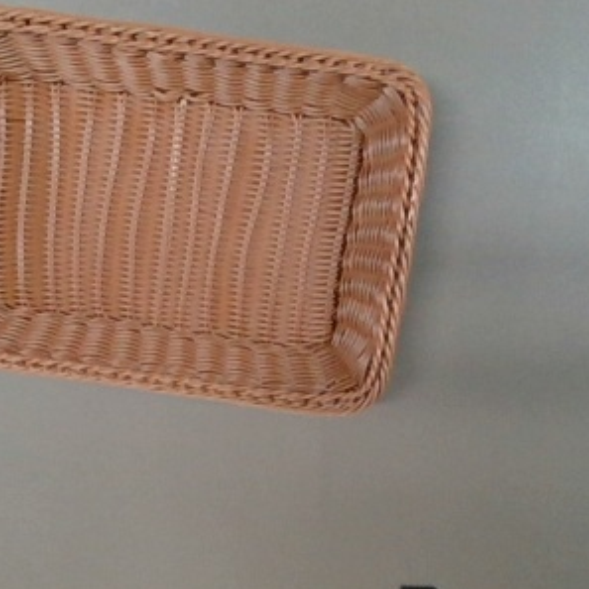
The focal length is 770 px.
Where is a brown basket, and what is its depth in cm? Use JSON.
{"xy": [159, 209], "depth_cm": 58.5}
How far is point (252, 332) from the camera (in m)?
0.600
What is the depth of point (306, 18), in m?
0.559
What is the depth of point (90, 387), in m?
0.616
